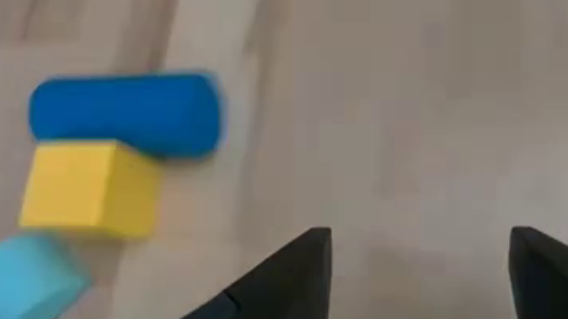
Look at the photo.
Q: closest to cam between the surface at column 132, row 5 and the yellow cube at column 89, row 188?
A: the yellow cube at column 89, row 188
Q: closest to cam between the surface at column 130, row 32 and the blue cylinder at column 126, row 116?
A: the blue cylinder at column 126, row 116
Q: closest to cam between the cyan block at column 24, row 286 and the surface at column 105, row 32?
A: the cyan block at column 24, row 286
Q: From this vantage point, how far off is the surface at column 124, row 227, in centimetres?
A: 18.9 centimetres
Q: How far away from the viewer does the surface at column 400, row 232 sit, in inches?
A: 6.8 inches
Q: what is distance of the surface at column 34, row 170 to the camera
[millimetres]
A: 190 millimetres
